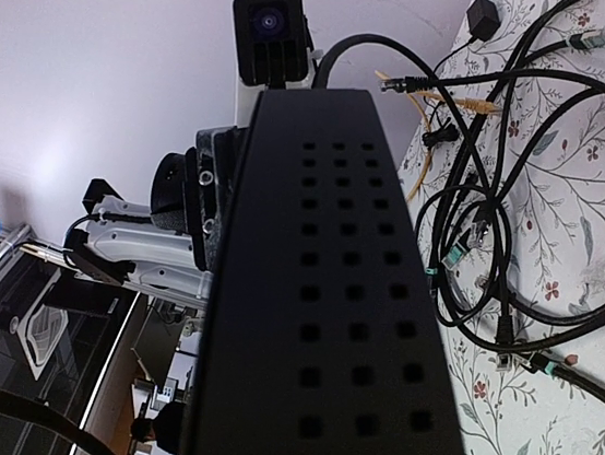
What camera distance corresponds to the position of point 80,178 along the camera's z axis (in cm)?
66.2

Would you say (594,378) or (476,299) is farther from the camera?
(476,299)

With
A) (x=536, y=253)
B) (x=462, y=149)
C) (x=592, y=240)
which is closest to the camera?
(x=592, y=240)

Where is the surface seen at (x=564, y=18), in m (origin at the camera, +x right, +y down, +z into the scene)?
(0.239, -0.190, 0.243)

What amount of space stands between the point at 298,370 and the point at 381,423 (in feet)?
0.037

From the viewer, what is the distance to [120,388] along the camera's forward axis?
4.327 m

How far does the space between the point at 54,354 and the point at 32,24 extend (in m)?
5.092

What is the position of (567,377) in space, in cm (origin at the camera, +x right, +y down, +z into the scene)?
(16.5, 9.7, 18.0)

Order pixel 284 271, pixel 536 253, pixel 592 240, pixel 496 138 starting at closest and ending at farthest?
1. pixel 284 271
2. pixel 592 240
3. pixel 536 253
4. pixel 496 138

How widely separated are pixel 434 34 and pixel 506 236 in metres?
0.399

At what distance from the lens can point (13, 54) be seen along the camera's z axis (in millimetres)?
507

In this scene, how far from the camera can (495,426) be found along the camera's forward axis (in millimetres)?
233

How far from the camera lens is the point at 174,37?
1.700 feet

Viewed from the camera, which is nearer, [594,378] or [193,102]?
[594,378]

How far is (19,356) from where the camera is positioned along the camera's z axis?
123.34 inches

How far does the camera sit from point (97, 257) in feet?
1.241

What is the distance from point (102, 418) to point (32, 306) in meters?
1.840

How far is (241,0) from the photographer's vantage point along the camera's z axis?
160mm

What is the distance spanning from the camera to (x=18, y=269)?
10.296 ft

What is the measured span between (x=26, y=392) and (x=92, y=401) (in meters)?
0.868

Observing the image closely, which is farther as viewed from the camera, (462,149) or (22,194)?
(22,194)

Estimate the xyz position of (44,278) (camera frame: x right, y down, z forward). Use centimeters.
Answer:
(-282.5, 57.9, 338.4)
